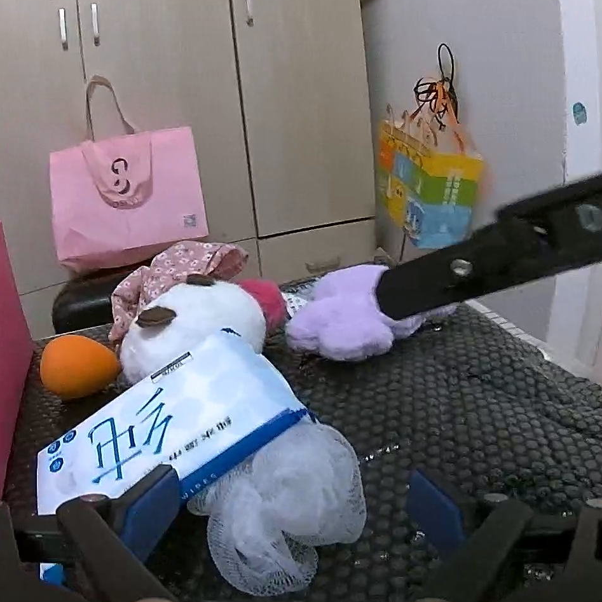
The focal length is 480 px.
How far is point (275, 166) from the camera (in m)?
1.087
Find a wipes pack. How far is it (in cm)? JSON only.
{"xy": [204, 413], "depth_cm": 17.6}
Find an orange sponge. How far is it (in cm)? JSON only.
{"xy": [77, 367], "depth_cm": 26.5}
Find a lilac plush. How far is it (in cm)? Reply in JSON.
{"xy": [341, 324], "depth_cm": 26.9}
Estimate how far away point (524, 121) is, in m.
0.650
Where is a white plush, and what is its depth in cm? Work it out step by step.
Pixel: (204, 309)
Edge pixels: (122, 342), (260, 308)
Apparent size = √((260 − 122)² + (342 − 308)²) = 142 px
Actual size ≈ 7.4 cm
Distance from the camera = focal length × actual size / apparent size = 480 × 7.4 / 142 = 25.0 cm
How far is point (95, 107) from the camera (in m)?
0.868
